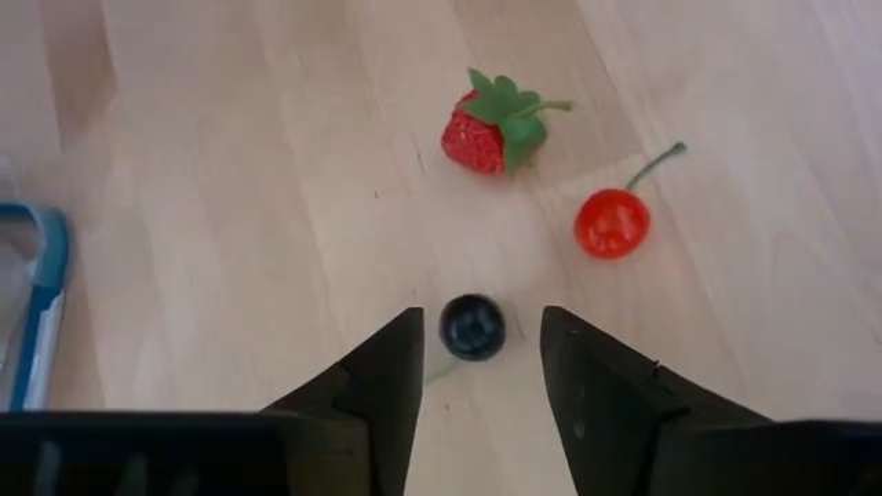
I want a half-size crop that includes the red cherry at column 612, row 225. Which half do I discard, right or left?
Left
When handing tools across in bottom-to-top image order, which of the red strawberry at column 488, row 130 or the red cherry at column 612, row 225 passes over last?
The red strawberry
